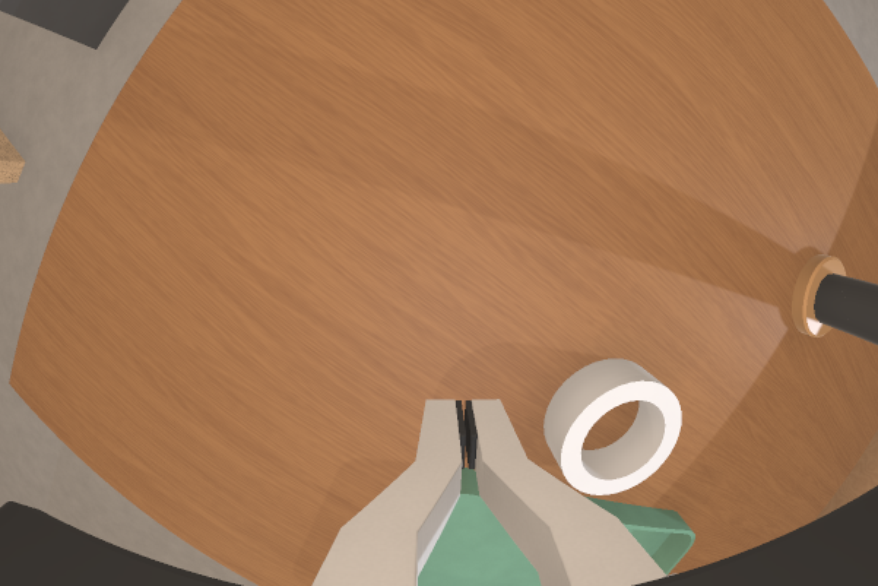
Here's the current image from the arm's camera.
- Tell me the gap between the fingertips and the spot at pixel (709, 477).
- 44.3 cm
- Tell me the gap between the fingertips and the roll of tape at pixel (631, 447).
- 30.0 cm
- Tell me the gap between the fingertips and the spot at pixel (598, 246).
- 24.4 cm
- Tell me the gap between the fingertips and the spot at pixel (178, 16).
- 36.1 cm
